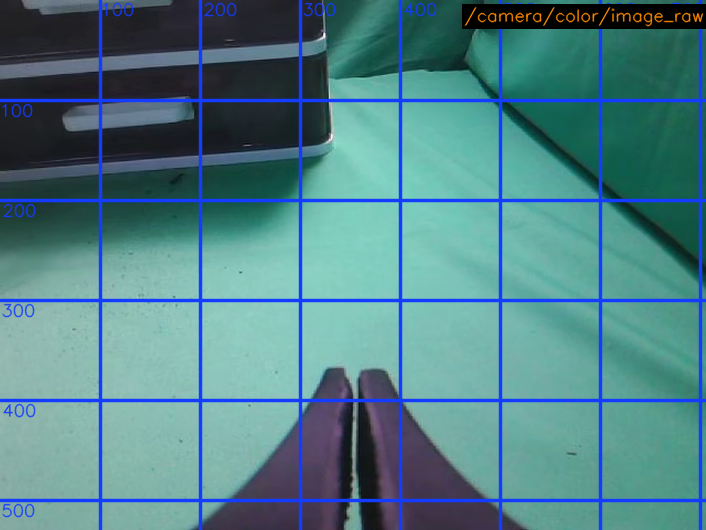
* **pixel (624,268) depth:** 34.1 centimeters
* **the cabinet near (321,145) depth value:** 48.4 centimeters
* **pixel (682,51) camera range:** 33.0 centimeters
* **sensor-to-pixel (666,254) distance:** 35.0 centimeters
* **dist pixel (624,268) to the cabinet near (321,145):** 26.6 centimeters
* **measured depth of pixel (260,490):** 7.1 centimeters
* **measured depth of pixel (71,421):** 27.4 centimeters
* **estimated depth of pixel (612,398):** 26.5 centimeters
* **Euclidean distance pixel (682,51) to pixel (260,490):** 36.6 centimeters
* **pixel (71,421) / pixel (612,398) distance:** 26.8 centimeters
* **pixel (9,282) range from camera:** 36.6 centimeters
